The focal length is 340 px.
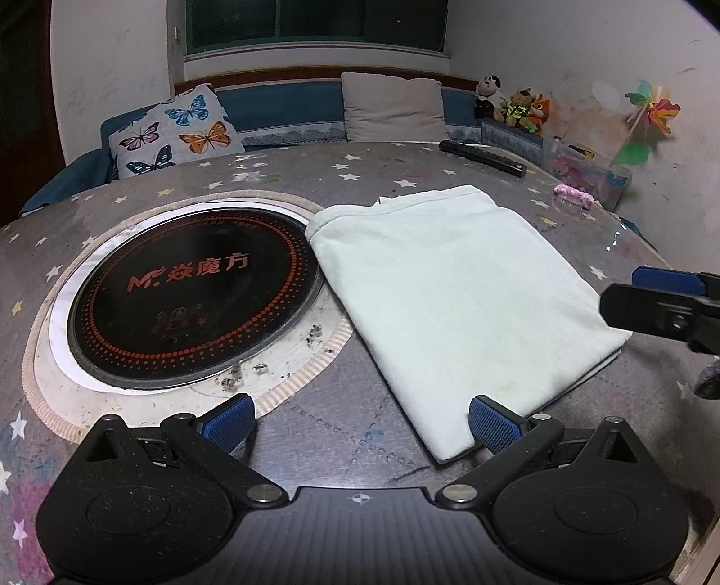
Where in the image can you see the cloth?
(455,288)

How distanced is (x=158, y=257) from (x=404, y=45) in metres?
2.829

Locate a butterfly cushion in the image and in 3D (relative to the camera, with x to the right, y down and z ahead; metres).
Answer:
(173, 131), at (-0.872, -0.847, 1.177)

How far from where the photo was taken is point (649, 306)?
3.94 inches

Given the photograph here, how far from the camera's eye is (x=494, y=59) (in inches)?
65.00

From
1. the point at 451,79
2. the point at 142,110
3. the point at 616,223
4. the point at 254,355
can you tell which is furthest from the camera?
the point at 451,79

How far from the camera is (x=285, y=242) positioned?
11.32 inches

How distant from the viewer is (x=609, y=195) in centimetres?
112.2

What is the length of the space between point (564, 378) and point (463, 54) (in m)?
2.793

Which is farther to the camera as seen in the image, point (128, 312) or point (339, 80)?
point (339, 80)

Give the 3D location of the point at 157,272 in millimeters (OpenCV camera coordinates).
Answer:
(-179, -38, 249)

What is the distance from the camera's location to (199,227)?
0.306m

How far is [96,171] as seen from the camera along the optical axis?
114.5 cm

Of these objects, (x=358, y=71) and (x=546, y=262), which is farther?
(x=358, y=71)

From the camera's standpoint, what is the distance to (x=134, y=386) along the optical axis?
16.6cm

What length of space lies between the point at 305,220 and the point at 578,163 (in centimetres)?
143.6

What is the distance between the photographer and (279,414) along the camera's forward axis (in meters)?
0.160

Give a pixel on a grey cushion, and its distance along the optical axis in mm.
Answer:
(393, 107), 1540 mm

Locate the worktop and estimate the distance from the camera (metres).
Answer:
(341,432), 0.156 metres

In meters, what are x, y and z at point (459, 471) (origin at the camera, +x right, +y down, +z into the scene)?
(0.046, 0.074, 0.142)

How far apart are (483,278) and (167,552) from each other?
0.222 metres

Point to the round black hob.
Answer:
[194,293]
